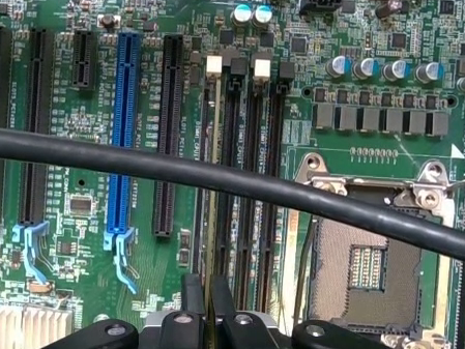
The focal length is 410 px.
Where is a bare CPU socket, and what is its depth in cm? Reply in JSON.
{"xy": [359, 264], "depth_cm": 18.9}
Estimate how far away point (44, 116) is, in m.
0.192
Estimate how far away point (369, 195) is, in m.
0.189
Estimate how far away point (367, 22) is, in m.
0.189
